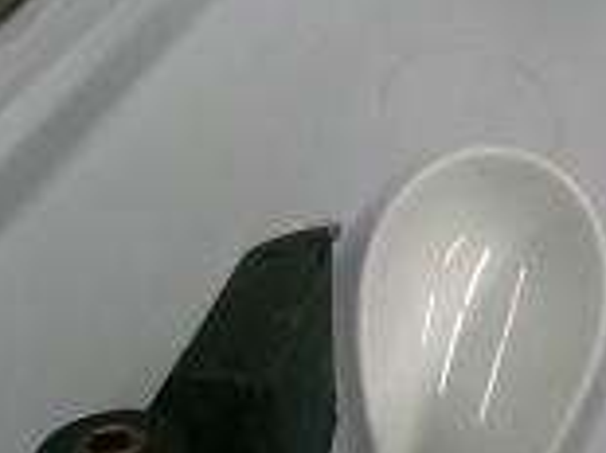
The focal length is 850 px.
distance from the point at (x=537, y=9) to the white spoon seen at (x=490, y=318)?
It's about 8.7 centimetres.
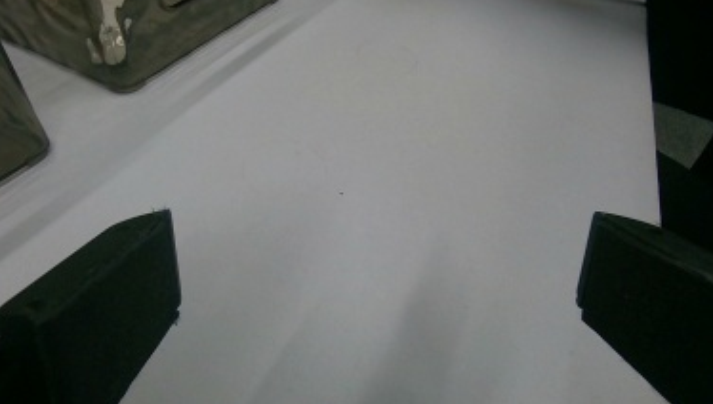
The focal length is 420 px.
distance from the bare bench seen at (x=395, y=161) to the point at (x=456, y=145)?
It's about 3.8 centimetres.
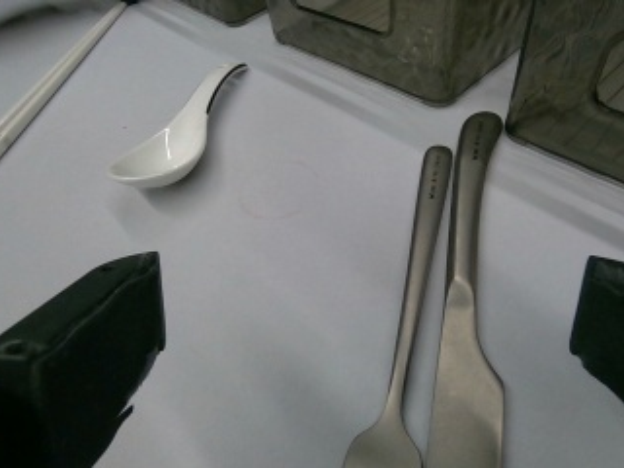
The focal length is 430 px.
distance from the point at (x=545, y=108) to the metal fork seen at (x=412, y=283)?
It's about 9.8 centimetres.
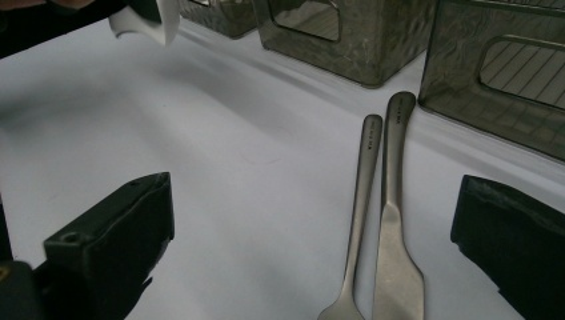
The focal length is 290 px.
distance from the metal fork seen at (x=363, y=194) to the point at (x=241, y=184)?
It's about 7.7 centimetres.
